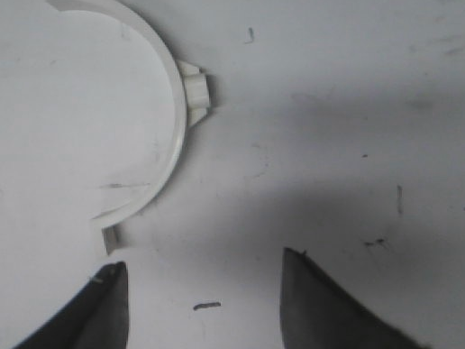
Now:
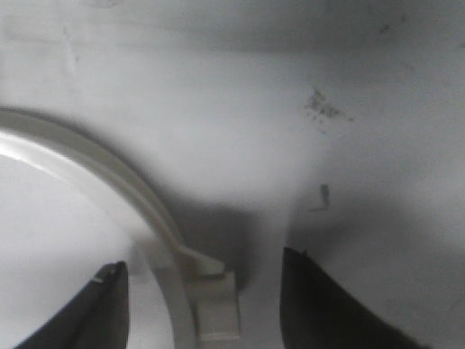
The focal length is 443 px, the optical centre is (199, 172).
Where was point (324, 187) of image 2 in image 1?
[250, 29]
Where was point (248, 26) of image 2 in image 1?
out of view
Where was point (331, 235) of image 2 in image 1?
[256, 56]
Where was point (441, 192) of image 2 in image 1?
[311, 27]
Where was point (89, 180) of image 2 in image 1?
[129, 13]
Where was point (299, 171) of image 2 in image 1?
[236, 21]
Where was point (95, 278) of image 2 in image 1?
on the gripper
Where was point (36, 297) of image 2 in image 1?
[97, 106]
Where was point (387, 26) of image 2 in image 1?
out of view
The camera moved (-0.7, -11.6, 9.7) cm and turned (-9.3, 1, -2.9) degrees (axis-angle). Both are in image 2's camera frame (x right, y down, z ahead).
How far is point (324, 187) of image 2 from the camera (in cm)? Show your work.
Same point in image 1: (250, 29)
Lens distortion: small
With the camera's turn undone = (250, 29) rotated by (9.3, -1, 2.9) degrees = (255, -52)
Parallax in y = -52 - 187 = -239 px
Pixels from centre = -52 - 172 = -224 px
Depth = (focal length × move down - pixels from centre × move ahead) / parallax = (443 × (-11.6) - (-224) × 9.7) / (-239) = (-5138.8 - (-2172.8)) / (-239) = -2966 / (-239) = 12.4 cm
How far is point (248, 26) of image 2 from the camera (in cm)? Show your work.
Same point in image 1: out of view, so can't triangulate
Estimated depth ≈ 11.5 cm
